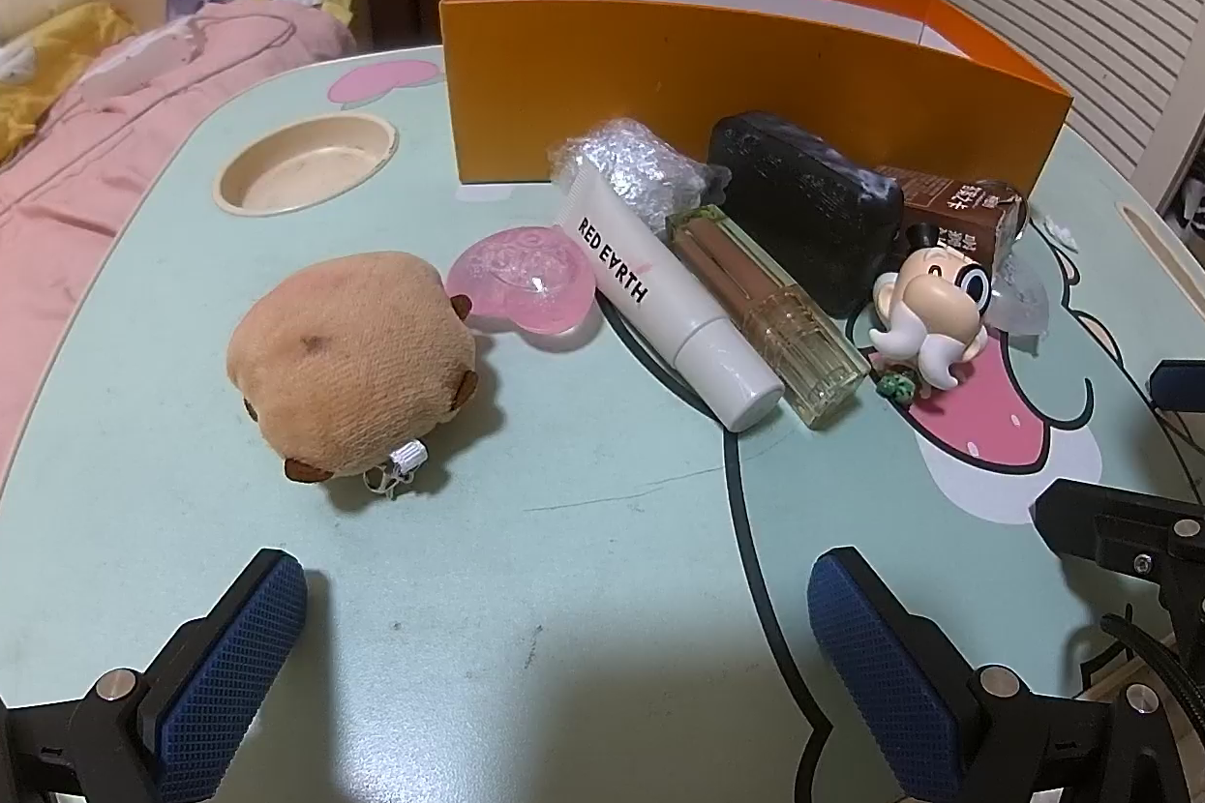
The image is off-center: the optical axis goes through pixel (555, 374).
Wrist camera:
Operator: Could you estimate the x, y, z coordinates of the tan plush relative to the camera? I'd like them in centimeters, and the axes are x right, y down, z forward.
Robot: [-3.9, -0.3, 11.2]
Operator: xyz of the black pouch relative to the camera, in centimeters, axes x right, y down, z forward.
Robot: [6.6, -4.9, 14.6]
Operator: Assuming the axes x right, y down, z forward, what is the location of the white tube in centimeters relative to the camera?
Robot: [2.4, -2.0, 13.9]
